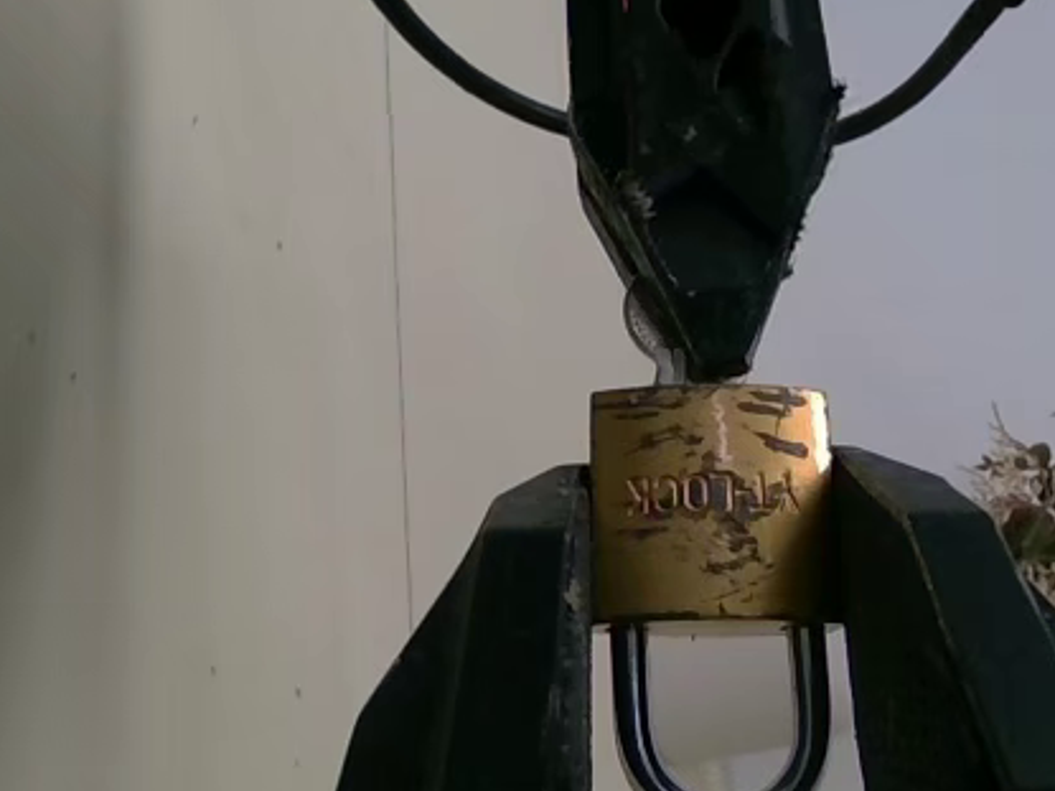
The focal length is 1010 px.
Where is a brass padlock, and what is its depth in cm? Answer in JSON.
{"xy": [705, 474], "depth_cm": 9.6}
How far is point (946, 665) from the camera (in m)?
0.066
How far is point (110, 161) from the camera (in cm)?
25.4
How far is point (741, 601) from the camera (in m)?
0.093
